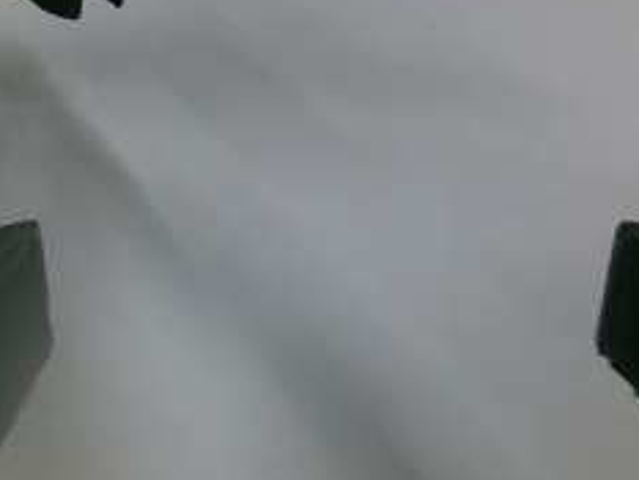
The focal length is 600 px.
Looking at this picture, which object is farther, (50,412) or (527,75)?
(527,75)

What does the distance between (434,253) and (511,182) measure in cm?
4.9

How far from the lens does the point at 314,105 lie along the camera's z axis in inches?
11.19

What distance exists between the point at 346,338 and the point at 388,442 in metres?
0.04

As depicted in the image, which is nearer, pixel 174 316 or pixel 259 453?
pixel 259 453

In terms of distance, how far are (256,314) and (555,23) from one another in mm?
237

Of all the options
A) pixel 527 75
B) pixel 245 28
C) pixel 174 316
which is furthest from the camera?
pixel 245 28

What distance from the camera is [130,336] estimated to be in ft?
0.65

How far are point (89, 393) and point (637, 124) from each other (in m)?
0.24

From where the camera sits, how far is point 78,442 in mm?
172

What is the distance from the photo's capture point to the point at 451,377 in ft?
0.59

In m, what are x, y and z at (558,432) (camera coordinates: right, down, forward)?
(0.063, 0.051, 0.169)

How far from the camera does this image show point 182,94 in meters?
0.30

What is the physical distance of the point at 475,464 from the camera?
16.4 cm

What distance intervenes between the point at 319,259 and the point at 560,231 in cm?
8.6

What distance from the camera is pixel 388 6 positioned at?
13.77 inches

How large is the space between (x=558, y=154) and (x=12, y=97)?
0.28 m

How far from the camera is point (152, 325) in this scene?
20.0 cm

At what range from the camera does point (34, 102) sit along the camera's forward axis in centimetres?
30.5

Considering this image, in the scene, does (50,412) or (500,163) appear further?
(500,163)

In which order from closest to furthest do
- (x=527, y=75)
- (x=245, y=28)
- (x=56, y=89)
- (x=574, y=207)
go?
1. (x=574, y=207)
2. (x=527, y=75)
3. (x=56, y=89)
4. (x=245, y=28)

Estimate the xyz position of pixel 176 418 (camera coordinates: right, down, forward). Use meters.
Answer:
(-0.043, 0.053, 0.176)

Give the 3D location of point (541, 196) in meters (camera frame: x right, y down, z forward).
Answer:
(0.083, -0.017, 0.231)
